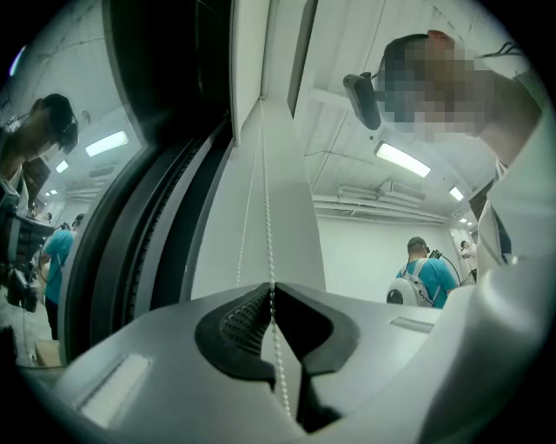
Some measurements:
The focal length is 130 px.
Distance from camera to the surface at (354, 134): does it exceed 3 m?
No.
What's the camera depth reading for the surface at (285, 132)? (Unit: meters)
0.473 m.
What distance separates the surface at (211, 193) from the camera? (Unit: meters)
0.262 m.
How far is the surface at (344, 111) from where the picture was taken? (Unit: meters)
1.100 m.
